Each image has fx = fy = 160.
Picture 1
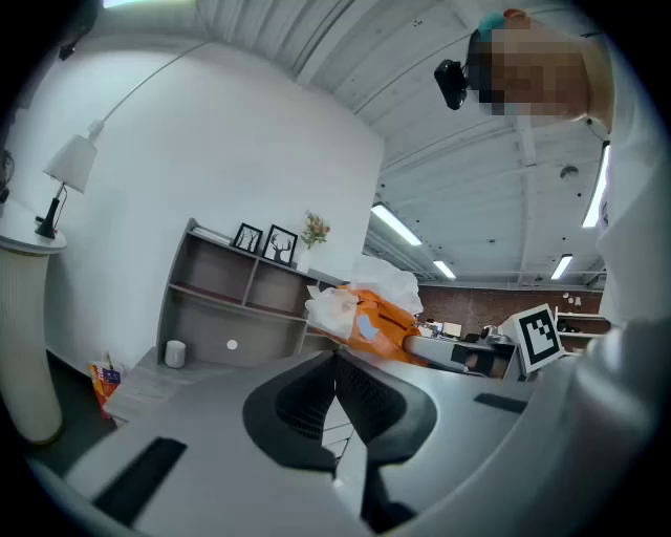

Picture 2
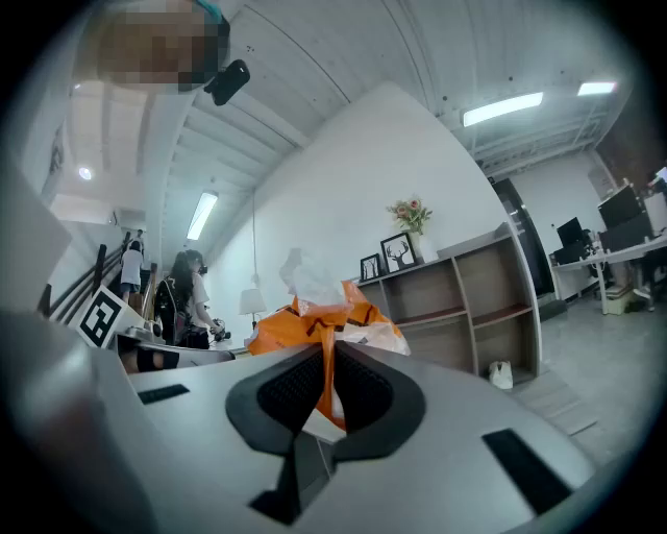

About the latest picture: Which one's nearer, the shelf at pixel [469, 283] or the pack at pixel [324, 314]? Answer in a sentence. I'd say the pack.
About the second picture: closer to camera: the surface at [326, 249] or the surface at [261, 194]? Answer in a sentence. The surface at [326, 249] is the nearer one.
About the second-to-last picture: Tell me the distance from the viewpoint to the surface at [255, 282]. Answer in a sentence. It's 0.74 meters away.
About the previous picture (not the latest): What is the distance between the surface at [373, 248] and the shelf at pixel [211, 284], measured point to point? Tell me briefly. Approximately 3.60 meters.
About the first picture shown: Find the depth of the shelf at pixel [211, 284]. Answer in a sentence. The camera is 0.62 meters from the shelf at pixel [211, 284].
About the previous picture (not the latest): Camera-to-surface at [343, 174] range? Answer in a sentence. The camera is 1.09 meters from the surface at [343, 174].
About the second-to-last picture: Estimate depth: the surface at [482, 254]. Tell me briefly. 2.73 meters, roughly.
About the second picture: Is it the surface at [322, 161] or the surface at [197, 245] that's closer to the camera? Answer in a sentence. The nearer one is the surface at [322, 161].
